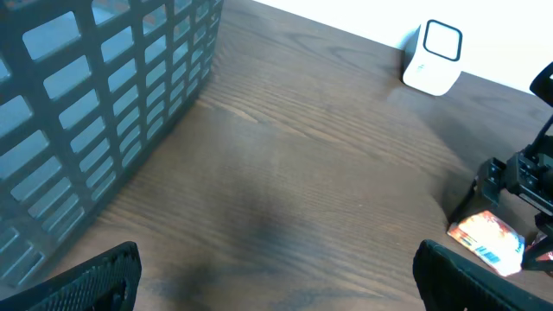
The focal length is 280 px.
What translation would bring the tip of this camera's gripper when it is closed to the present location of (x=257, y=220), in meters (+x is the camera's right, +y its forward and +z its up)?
(-0.021, 0.198, -0.033)

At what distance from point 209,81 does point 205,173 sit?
151 millimetres

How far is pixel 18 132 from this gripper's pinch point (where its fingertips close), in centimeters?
12.8

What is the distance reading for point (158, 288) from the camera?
9.28 inches

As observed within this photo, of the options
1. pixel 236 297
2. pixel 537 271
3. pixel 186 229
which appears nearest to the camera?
pixel 236 297

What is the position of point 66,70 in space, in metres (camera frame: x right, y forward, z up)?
(-0.110, 0.143, 0.044)

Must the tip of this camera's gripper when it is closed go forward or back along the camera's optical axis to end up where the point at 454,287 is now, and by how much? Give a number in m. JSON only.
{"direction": "back", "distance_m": 0.021}

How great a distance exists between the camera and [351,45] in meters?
0.561

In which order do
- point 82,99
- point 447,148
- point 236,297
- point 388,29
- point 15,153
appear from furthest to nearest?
point 388,29 > point 447,148 > point 236,297 > point 82,99 > point 15,153

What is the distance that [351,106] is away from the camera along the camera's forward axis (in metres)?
0.443

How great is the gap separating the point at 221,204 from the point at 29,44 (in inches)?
8.10

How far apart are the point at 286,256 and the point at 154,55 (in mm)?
213

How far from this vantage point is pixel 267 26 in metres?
0.524

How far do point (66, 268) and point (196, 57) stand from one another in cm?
21.7

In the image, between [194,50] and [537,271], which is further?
[537,271]

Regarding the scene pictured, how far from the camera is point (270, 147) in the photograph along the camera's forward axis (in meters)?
0.355

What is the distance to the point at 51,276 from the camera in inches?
8.72

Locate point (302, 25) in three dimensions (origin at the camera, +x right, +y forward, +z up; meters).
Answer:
(0.048, 0.560, 0.262)

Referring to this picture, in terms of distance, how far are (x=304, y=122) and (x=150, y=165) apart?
0.207 meters

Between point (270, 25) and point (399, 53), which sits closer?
point (270, 25)

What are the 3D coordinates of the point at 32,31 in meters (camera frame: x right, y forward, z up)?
(-0.106, 0.119, 0.054)

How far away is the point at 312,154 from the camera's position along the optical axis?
1.201 ft

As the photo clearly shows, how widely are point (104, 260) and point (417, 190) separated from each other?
1.241 ft

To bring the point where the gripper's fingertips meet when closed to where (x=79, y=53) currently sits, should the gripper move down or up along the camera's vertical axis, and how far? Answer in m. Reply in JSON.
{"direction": "up", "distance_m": 0.084}

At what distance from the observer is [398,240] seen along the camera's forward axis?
32.2cm

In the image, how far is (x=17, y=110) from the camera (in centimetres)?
12.4

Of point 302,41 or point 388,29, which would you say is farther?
point 388,29
